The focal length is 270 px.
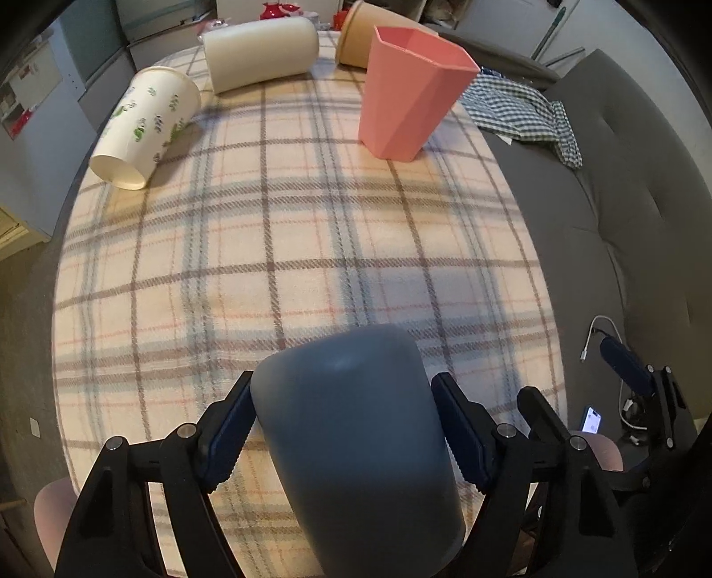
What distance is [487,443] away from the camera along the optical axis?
66 mm

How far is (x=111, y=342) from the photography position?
12.5cm

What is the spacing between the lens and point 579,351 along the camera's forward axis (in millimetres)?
414

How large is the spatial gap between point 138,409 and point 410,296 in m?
0.180

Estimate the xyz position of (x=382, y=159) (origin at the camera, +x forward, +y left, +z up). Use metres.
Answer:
(0.184, -0.028, 0.109)

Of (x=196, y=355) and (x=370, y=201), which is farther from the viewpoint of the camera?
(x=370, y=201)

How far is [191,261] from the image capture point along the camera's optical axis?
5.75 inches

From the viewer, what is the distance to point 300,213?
0.164m

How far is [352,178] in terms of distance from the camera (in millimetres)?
176

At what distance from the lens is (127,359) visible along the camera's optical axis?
4.92 inches

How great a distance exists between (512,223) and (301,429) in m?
0.215

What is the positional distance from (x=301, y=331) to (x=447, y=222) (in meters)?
0.124

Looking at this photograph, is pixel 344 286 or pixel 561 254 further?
pixel 561 254

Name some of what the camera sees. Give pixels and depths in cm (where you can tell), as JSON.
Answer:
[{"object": "leaf-print paper cup", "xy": [145, 128], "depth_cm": 11.5}, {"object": "grey cup", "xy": [356, 441], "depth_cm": 7.4}, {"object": "plaid-covered table", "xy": [289, 249], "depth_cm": 15.7}, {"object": "tan cup", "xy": [356, 32]}, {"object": "pink cup", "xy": [410, 88], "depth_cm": 11.5}, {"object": "cream cup", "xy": [261, 53]}]

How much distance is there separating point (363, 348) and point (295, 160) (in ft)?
0.504

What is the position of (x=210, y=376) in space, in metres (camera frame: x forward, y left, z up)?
(0.133, 0.073, -0.039)

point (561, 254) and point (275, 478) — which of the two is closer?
point (275, 478)

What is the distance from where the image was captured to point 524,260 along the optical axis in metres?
0.181
